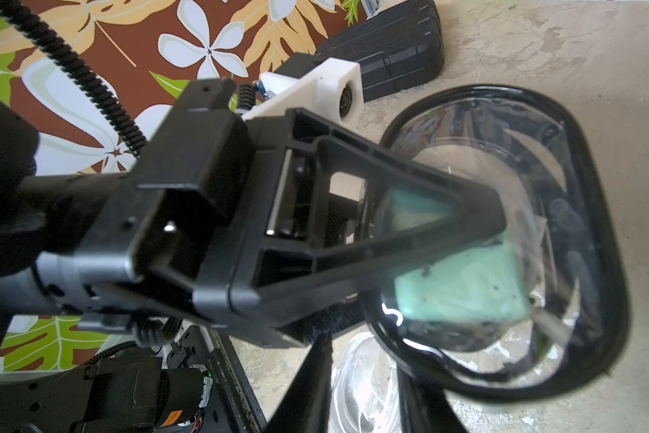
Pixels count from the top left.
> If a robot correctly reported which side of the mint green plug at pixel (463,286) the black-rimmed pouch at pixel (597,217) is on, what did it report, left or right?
right
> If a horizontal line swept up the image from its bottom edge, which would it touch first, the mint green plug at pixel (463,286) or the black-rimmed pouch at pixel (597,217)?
the mint green plug
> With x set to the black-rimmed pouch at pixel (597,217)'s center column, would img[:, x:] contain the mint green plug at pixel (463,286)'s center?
no
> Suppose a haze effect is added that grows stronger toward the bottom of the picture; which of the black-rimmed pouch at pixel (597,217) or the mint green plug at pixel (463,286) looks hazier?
the mint green plug
